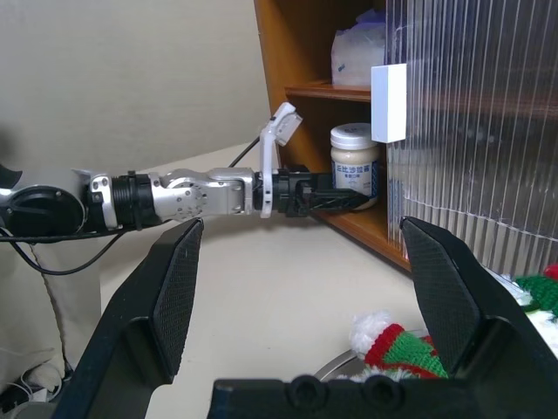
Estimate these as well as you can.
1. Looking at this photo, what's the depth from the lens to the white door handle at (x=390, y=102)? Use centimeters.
Its depth is about 26 centimeters.
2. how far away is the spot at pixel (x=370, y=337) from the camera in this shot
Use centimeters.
It's 20 centimeters away.
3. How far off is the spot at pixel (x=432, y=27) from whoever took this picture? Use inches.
9 inches.
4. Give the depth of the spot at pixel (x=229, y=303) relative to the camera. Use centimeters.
The camera is 34 centimeters from the spot at pixel (x=229, y=303).
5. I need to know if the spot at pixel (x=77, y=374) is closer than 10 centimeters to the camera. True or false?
True.
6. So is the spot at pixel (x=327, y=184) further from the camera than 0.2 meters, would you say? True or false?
True.
